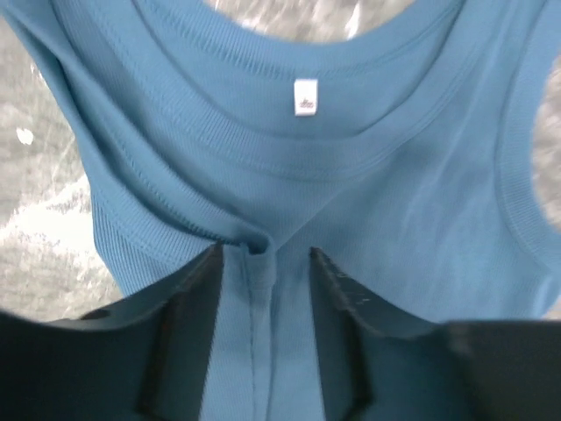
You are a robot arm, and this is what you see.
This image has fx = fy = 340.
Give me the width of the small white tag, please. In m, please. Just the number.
0.011
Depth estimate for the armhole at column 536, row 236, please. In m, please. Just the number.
0.219
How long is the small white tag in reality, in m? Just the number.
0.018
